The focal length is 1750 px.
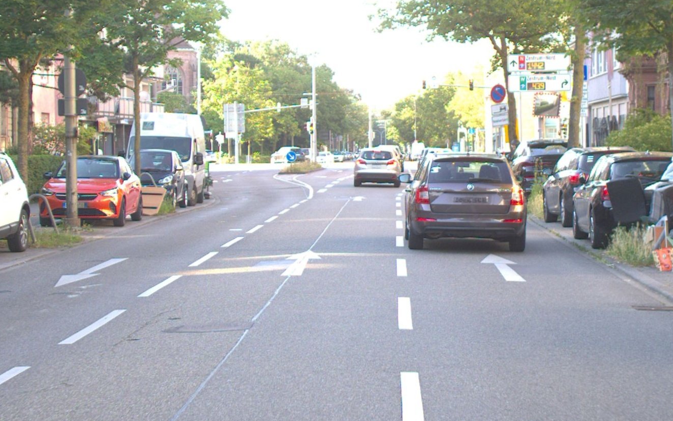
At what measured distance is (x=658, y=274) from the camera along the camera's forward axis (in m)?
21.9

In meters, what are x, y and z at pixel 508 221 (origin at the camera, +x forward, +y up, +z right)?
(24.58, -0.15, 2.41)

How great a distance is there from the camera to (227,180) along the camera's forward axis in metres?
59.7

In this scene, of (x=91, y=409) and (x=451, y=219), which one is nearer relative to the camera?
(x=91, y=409)

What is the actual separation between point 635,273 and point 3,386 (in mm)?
12133

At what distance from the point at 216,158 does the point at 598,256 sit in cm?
2525

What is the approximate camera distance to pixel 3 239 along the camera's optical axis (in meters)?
25.2

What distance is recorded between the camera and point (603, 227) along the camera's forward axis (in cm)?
2672

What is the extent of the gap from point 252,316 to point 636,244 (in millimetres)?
9235

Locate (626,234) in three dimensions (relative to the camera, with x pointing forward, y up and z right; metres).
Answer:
(25.94, -0.35, 4.30)

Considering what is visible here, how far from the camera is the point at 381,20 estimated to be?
179 ft

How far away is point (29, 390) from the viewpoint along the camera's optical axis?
11435 millimetres

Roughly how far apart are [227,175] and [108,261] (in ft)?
114

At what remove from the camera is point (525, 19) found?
55708mm

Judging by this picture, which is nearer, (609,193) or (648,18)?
(648,18)

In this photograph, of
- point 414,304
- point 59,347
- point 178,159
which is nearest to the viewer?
point 59,347

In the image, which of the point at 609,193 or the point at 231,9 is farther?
the point at 231,9

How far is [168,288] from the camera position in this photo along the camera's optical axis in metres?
19.6

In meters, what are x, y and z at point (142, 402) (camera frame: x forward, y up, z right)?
(10.66, -1.16, -1.18)

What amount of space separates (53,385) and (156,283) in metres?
9.08

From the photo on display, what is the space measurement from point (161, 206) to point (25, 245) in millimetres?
12488

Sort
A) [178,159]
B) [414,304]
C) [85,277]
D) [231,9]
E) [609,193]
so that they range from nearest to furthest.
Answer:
[414,304] < [85,277] < [609,193] < [231,9] < [178,159]

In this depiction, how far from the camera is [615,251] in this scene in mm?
26177
